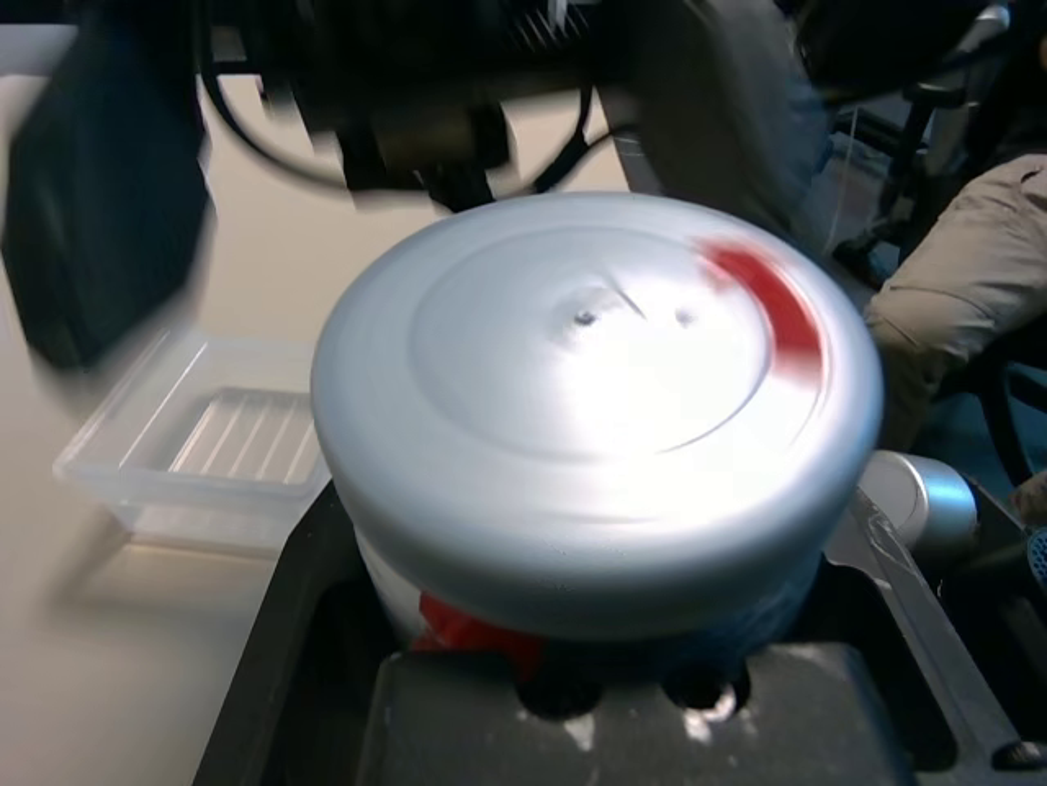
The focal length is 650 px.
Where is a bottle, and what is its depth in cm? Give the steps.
Location: (597, 418)
Edges: (314, 416), (879, 416)
Size in the image = 879 - 314 = 565 px
True size ≈ 6.0 cm
Distance from the camera = focal length · true size / size in the image = 650 · 6.0 / 565 = 6.9 cm
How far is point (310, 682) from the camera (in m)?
0.071
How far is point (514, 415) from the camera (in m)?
0.067
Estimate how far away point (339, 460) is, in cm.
6.6
